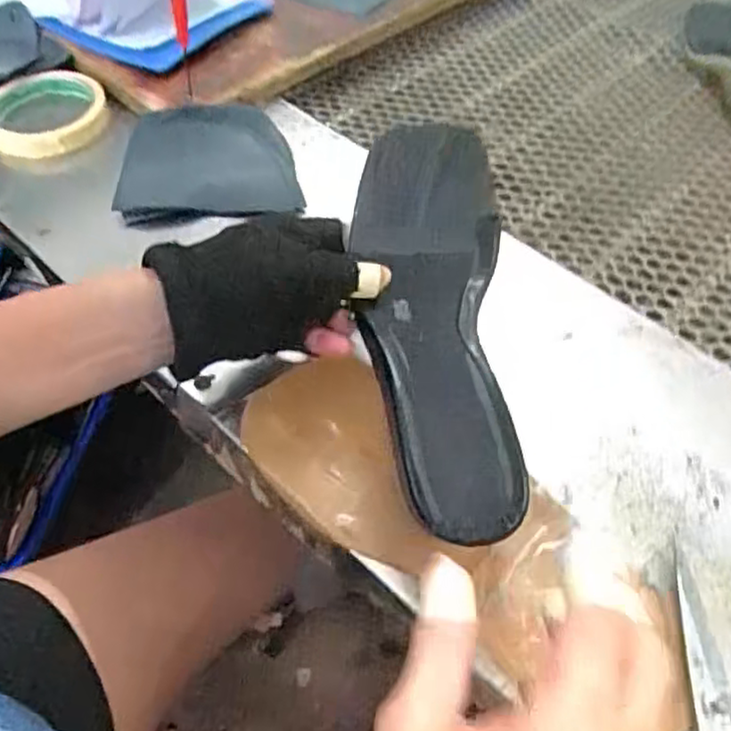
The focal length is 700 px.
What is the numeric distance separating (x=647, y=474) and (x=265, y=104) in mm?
400

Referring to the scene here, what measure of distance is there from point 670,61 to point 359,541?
1.877ft

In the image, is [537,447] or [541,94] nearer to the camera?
[537,447]

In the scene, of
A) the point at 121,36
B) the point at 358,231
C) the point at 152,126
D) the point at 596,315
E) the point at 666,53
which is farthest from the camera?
the point at 666,53

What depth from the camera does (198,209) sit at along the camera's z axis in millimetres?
489

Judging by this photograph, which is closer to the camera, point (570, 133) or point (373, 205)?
point (373, 205)

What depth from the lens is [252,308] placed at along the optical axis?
0.359 meters

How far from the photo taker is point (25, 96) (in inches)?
22.46

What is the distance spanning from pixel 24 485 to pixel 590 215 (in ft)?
2.527

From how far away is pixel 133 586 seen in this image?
55.0 cm

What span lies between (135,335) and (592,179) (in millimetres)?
390

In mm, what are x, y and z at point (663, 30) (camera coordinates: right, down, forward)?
(294, -330, 688)

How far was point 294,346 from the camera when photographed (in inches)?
14.89

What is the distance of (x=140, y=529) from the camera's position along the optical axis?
1.823ft

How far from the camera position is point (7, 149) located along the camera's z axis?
0.534 m

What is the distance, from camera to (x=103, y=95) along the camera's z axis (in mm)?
561

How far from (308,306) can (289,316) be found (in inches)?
0.48

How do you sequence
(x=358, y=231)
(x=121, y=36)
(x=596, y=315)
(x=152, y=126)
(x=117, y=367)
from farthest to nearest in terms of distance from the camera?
(x=121, y=36), (x=152, y=126), (x=596, y=315), (x=358, y=231), (x=117, y=367)

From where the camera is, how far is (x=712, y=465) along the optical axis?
1.195 ft

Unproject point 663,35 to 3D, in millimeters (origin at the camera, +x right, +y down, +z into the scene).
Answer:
(291, -323, 683)

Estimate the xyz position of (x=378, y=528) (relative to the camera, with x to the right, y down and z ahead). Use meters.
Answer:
(0.006, 0.081, 0.347)

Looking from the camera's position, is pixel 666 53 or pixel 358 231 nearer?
pixel 358 231

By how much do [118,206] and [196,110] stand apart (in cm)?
9.7
